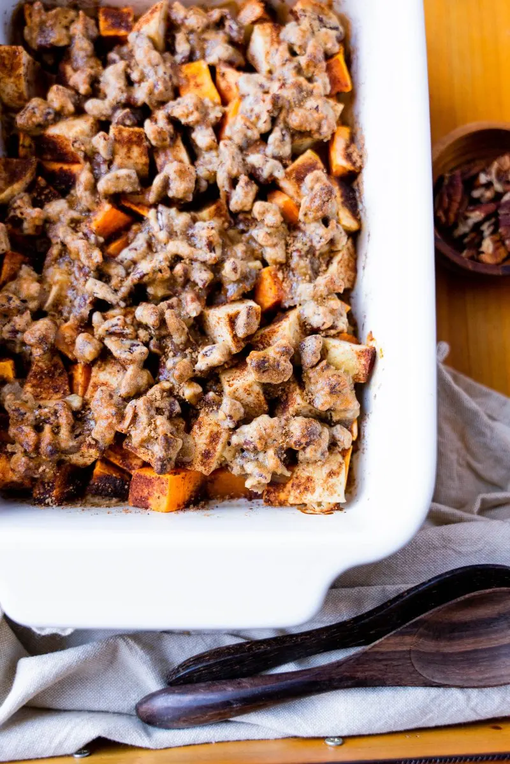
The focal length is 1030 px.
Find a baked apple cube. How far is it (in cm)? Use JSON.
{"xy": [313, 484], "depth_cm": 31.4}
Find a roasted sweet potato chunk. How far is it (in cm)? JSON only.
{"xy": [164, 489], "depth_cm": 30.8}
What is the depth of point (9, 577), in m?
0.29
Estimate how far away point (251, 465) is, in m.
0.31
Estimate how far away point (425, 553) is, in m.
0.36
